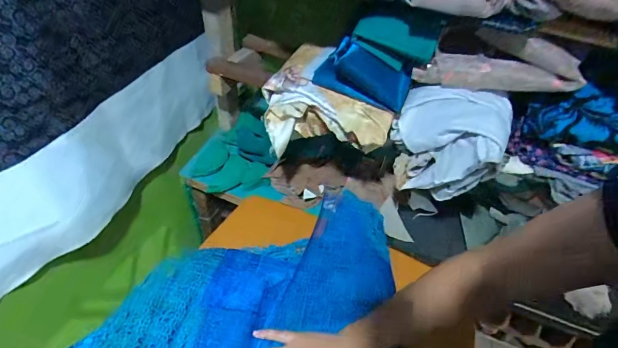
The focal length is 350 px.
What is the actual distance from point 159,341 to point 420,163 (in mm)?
495

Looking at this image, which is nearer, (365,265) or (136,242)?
(365,265)

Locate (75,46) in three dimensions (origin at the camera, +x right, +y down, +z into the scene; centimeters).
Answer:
(-38.3, -20.9, 58.1)

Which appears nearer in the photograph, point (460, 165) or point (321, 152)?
point (460, 165)

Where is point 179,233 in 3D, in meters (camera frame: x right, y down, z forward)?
(-0.390, 0.181, 1.071)

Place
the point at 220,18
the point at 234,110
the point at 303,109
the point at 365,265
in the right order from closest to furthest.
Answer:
the point at 365,265 → the point at 303,109 → the point at 220,18 → the point at 234,110

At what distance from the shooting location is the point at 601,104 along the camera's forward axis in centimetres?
54.7

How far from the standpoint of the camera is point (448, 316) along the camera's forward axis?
414mm

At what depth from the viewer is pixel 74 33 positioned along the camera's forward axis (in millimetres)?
574

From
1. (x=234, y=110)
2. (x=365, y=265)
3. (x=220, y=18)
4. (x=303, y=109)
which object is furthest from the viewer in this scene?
(x=234, y=110)

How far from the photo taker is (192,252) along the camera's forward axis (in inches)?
22.45

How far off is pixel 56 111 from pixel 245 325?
452 mm

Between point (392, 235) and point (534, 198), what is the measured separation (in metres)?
0.400

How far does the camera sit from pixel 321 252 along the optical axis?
54.0 cm

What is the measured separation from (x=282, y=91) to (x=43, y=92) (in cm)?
37.5

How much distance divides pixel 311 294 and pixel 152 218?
0.671 m

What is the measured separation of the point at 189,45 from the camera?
2.683 feet

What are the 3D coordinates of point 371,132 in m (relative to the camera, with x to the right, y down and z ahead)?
(0.110, -0.073, 0.620)

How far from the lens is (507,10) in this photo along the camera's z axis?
48.8 cm

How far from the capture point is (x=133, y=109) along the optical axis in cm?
76.3

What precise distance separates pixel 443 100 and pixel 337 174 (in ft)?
1.211

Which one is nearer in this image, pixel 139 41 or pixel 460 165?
pixel 460 165

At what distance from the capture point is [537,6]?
475mm
